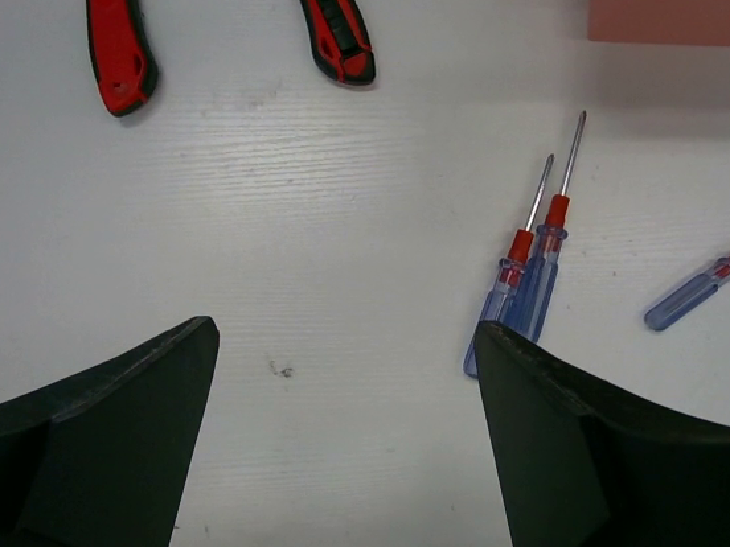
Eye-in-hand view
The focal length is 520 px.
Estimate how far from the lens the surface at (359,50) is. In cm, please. Looks like 34.2 centimetres.
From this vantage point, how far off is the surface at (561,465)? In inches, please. Its depth is about 3.4 inches.
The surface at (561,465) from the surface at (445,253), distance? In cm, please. My estimate is 26.9 centimetres.
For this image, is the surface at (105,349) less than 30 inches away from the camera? Yes
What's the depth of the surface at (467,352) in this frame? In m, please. About 0.343 metres from the camera.
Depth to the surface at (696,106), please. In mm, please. The camera is 357 millimetres from the surface at (696,106).
